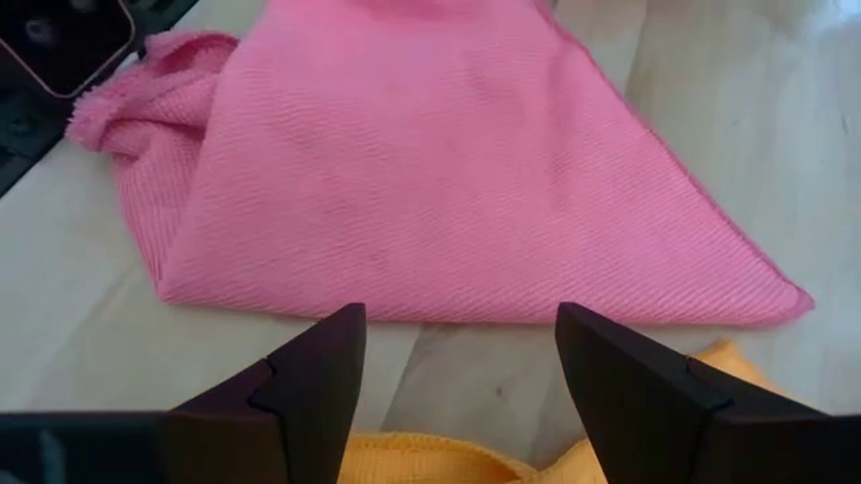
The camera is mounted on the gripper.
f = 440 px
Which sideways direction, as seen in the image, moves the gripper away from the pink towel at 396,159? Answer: right
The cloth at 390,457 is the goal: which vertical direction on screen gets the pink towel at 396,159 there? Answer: down
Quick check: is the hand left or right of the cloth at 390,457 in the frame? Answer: right
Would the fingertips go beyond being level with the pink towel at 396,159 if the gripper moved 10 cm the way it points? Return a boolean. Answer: True
